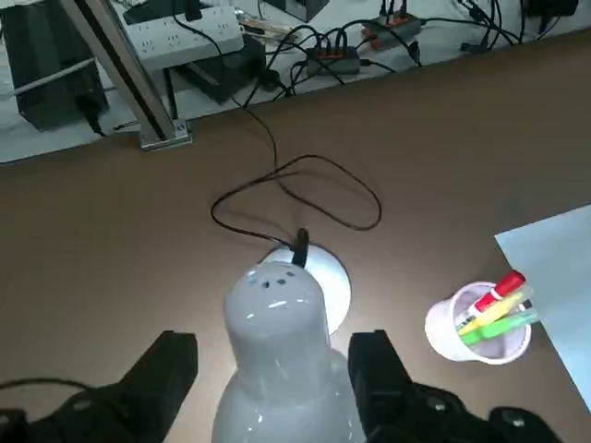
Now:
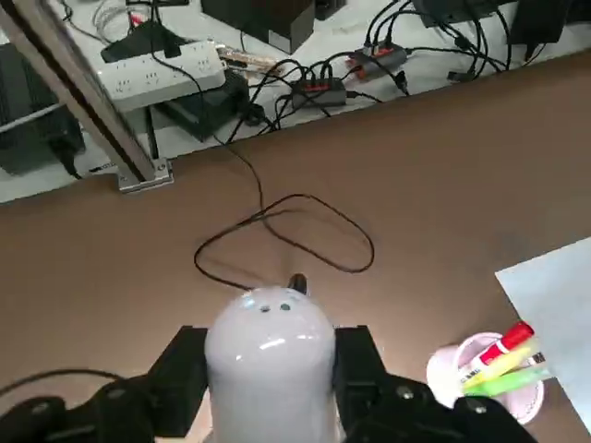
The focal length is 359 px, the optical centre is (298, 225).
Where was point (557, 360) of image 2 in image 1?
[547, 315]
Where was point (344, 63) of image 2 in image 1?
[359, 32]
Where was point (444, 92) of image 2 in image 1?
[456, 64]
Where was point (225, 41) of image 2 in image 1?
[243, 8]
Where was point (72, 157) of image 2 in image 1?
[96, 115]
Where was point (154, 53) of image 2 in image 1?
[176, 16]
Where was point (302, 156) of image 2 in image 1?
[315, 121]
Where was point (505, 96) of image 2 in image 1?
[516, 68]
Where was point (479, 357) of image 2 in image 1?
[474, 304]
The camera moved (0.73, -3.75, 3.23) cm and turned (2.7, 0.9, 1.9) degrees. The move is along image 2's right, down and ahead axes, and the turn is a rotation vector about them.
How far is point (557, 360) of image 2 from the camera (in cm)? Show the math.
Match in image 1: (547, 315)
Lens distortion: small
Corrected for the turn = (547, 315) rotated by (-2.7, -0.9, -1.9) degrees = (545, 324)
Disparity in y = 324 - 360 = -36 px
Pixels from centre = 324 - 225 = 99 px
Depth = (focal length * move down - pixels from centre * move ahead) / disparity = (359 * (-3.75) - 99 * 3.23) / (-36) = (-1346.25 - 319.77) / (-36) = -1666.02 / (-36) = 46.3 cm
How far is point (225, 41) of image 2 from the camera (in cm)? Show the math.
Match in image 1: (243, 8)
Lens distortion: small
Corrected for the turn = (243, 8) rotated by (-2.7, -0.9, -1.9) degrees = (232, 32)
Disparity in y = 32 - 41 = -9 px, too small to triangulate
Estimated depth ≈ 71.0 cm
